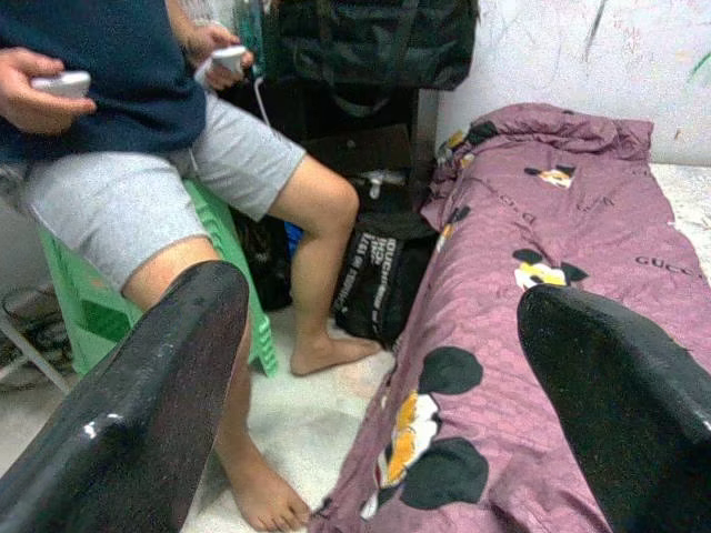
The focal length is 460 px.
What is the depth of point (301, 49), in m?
1.046
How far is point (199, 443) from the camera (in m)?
0.079
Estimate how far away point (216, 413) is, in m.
0.088
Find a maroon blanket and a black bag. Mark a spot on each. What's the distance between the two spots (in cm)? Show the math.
Maroon blanket: pixel (549, 197), depth ~ 105.9 cm
Black bag: pixel (389, 44), depth ~ 98.9 cm
Difference across the image ~ 49.7 cm
Depth difference = 105.9 - 98.9 = 7.0 cm
Straight-line distance = sqrt(difference across the image**2 + depth difference**2) = sqrt(49.7**2 + 7.0**2) = 50.2 cm
